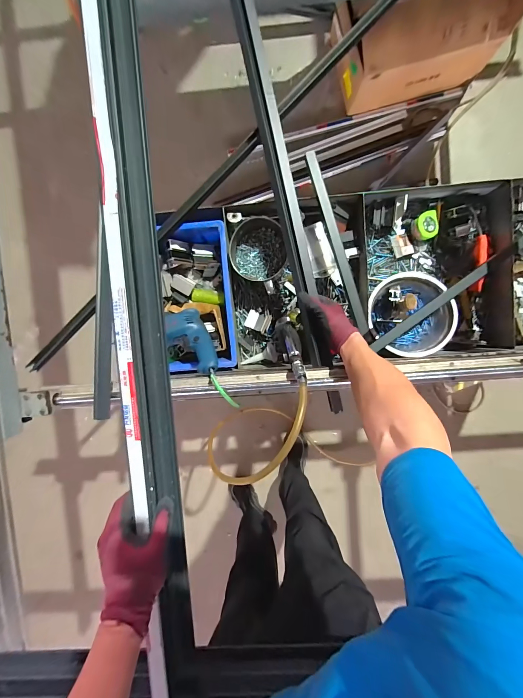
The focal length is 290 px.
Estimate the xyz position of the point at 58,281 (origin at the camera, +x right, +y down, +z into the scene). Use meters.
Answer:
(-0.905, -0.299, 1.297)

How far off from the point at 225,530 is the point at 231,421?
0.52m

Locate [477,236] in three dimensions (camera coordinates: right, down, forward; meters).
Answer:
(0.558, -0.291, 0.750)

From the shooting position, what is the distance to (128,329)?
0.39 metres

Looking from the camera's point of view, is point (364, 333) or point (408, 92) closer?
point (364, 333)

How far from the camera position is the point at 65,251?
1.32m

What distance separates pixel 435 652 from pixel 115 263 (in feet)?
1.54

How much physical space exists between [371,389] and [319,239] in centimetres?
46.3

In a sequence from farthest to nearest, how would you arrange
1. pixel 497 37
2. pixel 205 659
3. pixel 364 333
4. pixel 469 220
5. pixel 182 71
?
pixel 182 71 → pixel 497 37 → pixel 469 220 → pixel 364 333 → pixel 205 659

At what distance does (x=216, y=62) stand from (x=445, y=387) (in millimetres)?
1706

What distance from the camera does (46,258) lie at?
1.29 m

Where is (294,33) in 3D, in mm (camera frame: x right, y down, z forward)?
(136, -1319, 1216)

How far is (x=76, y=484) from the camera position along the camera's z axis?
4.344ft

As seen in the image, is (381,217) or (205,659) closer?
(205,659)

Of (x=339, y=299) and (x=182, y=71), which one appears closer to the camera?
(x=339, y=299)

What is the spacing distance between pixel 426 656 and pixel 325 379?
1.374ft

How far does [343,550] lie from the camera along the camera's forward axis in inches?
47.42

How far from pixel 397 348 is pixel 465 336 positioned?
0.611ft

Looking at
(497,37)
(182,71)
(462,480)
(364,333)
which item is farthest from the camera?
(182,71)

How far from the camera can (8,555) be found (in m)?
0.54

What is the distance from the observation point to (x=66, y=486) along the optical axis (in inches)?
51.60

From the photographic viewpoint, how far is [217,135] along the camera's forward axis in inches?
48.58

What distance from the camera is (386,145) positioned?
1215mm
